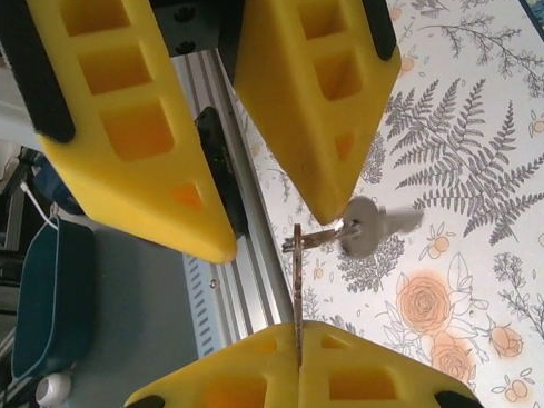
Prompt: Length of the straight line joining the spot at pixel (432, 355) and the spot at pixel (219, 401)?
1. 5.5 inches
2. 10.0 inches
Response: 2. 10.0 inches

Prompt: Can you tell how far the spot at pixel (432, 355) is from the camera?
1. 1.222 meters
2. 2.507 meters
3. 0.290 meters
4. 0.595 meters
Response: 3. 0.290 meters

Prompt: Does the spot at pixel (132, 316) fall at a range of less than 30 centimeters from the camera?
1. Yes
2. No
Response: 2. No

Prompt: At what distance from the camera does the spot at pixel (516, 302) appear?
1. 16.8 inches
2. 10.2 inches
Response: 2. 10.2 inches

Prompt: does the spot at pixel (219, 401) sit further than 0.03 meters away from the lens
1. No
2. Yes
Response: 2. Yes

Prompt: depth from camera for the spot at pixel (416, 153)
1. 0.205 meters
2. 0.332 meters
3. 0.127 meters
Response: 2. 0.332 meters

